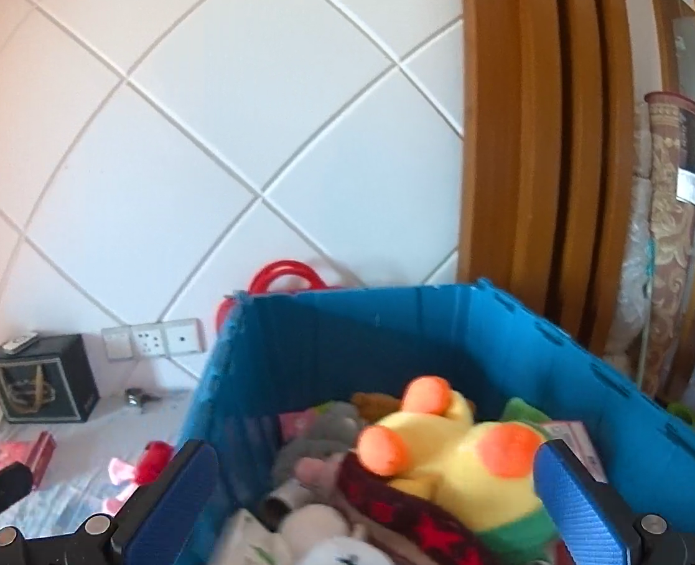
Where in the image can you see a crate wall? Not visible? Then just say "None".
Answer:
<358, 334>
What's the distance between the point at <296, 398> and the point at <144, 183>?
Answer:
54.3cm.
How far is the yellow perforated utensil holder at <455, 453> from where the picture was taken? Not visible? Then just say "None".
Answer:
None
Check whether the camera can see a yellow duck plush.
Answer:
Yep.
